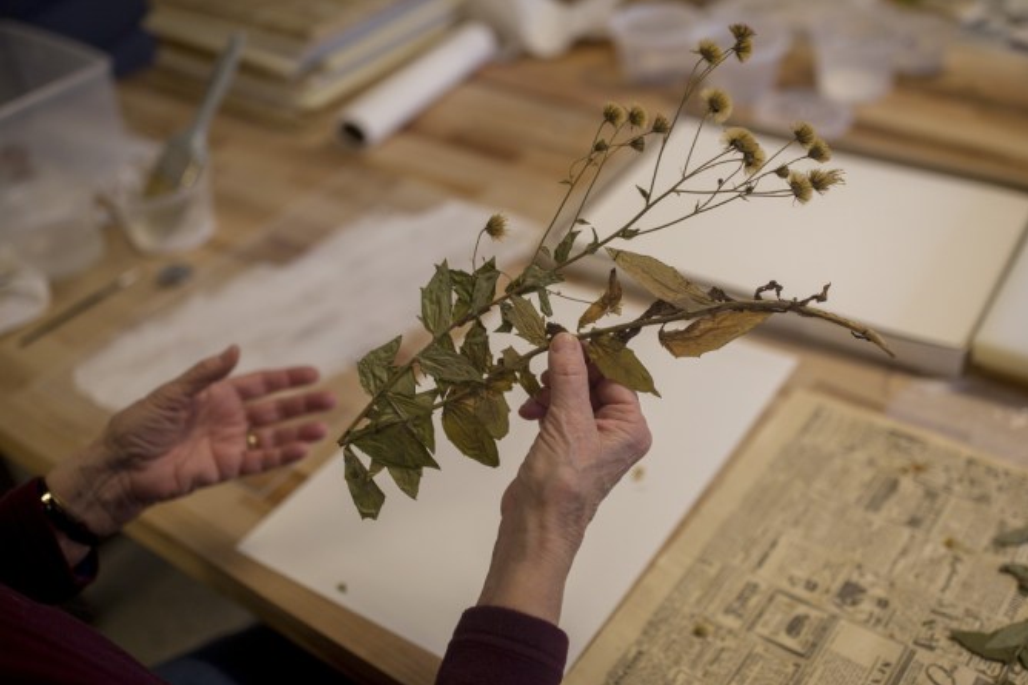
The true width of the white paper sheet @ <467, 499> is 254 mm.
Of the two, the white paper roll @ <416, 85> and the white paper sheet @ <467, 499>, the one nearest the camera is the white paper sheet.
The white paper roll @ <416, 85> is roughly 46 mm across.
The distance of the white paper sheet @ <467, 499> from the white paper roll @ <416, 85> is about 590 mm.
